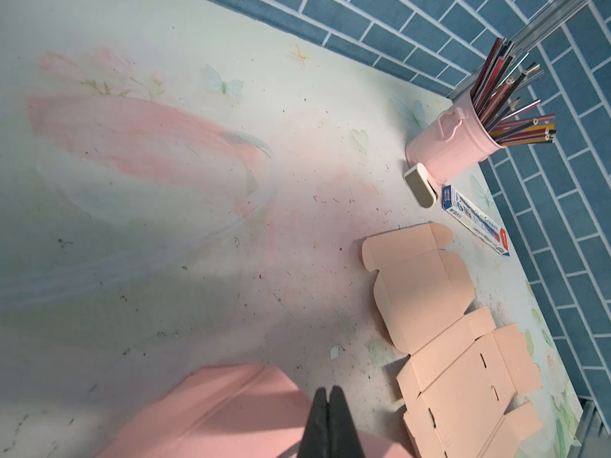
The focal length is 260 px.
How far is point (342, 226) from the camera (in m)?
0.314
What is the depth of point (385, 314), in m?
0.302
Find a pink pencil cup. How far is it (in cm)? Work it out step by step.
Position in the image: (455, 142)
Edge pixels: (433, 121), (466, 169)
Size in pixels = √((466 − 433)² + (169 − 121)²) = 58 px
Actual size ≈ 8.6 cm
Distance = focal length × actual size ÷ size in pixels = 260 × 8.6 ÷ 58 = 38.6 cm
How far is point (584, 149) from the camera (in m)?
0.525
